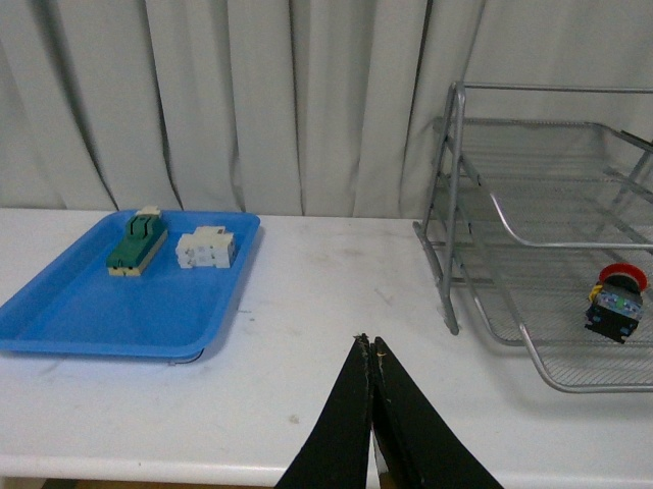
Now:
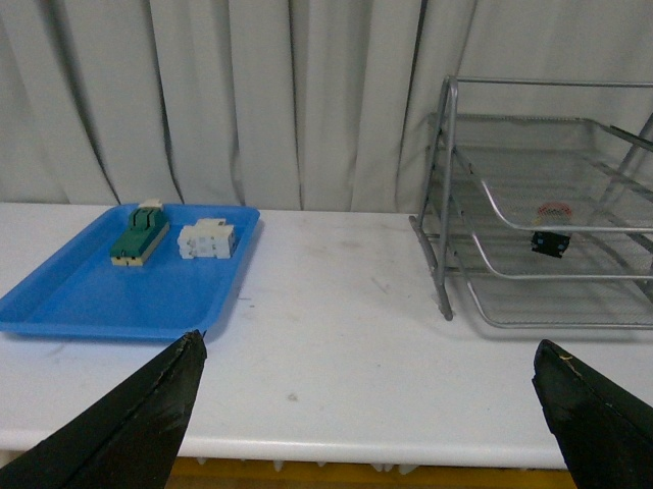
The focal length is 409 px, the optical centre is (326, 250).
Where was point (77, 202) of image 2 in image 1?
[74, 207]
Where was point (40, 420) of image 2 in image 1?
[31, 444]
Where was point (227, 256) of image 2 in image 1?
[226, 265]
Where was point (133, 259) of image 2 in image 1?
[130, 269]
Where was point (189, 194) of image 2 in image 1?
[188, 199]
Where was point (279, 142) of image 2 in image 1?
[279, 147]
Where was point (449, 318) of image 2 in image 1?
[455, 332]
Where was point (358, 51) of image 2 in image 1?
[361, 54]
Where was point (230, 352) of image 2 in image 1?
[229, 370]
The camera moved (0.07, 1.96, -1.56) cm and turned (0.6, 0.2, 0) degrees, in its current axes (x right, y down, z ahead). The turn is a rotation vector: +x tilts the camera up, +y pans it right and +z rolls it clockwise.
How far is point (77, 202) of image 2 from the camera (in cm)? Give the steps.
Same point in image 1: (74, 207)
Lens distortion: small
With the camera's turn undone = (74, 207) rotated by (-0.6, -0.2, 0) degrees = (72, 211)
Shift in y = 211 - 202 = 9 px, too small to triangulate
Depth: about 73.1 cm
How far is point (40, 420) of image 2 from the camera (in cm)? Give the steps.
Same point in image 1: (31, 444)
Lens distortion: small
With the camera's turn undone = (31, 444) rotated by (-0.6, -0.2, 0) degrees = (27, 450)
Shift in y = 450 - 420 = 30 px
Pixels from centre = 450 - 250 = 200 px
Depth = (focal length * move down - pixels from centre * move ahead) / shift = (409 * 1.96 - 200 * (-1.56)) / 30 = (801.64 - (-312)) / 30 = 1113.64 / 30 = 37.1 cm
